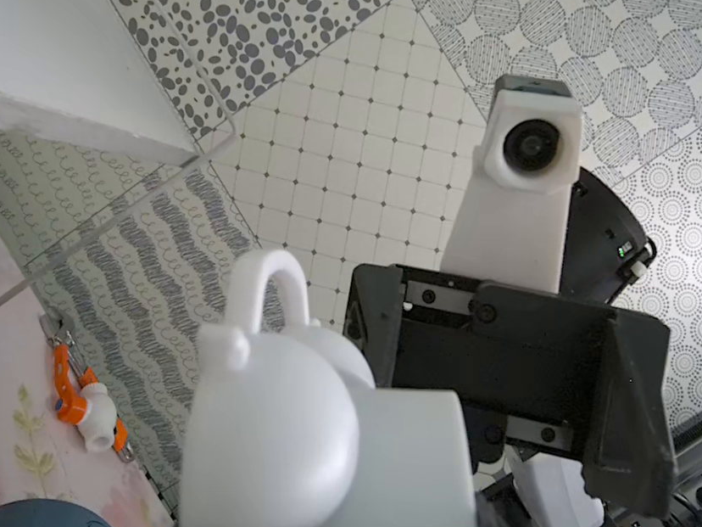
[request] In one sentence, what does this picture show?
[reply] A downward view from a robot or hand-held gripper shows white and black mechanical parts above a floor with patchwork-patterned tiles, with an orange-and-white object on a pink floral surface at the left.
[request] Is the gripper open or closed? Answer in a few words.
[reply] Can't tell from this view
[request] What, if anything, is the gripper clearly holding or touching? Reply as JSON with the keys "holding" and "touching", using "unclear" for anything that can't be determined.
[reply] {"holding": "unclear", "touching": "unclear"}
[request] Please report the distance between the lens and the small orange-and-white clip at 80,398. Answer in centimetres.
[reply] 64.1
